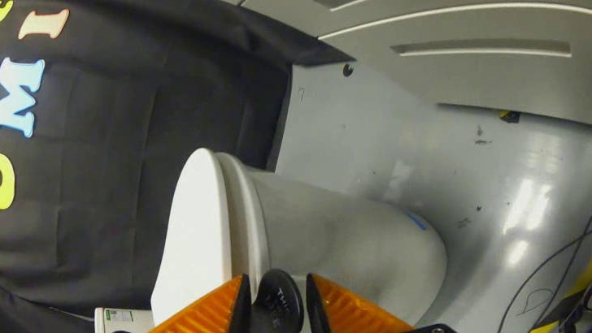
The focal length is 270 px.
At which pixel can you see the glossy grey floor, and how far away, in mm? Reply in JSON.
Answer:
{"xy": [485, 188], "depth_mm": 392}

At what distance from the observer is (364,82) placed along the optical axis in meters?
0.677

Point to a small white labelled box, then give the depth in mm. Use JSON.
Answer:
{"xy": [119, 320], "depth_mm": 373}

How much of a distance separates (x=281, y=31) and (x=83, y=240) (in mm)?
1306

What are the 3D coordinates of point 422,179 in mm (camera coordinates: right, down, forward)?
(265, 30, 514)

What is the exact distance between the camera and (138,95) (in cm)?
90.4

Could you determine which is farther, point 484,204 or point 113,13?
point 113,13

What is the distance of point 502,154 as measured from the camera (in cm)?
36.8

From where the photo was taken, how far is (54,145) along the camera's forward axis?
2.471 ft

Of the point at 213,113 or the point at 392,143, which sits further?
the point at 213,113

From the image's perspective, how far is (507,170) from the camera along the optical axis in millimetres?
355

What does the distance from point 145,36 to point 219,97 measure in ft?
1.519

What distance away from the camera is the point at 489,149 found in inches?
15.42

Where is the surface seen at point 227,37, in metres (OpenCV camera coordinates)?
(-0.299, -0.662, 1.035)

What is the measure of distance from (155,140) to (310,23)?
0.899m

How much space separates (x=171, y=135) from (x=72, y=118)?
17.85 inches

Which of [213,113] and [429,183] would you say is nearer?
[429,183]

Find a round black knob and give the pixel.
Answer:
(278, 306)

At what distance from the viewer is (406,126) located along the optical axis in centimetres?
56.3

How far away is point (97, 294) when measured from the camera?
82.4 cm
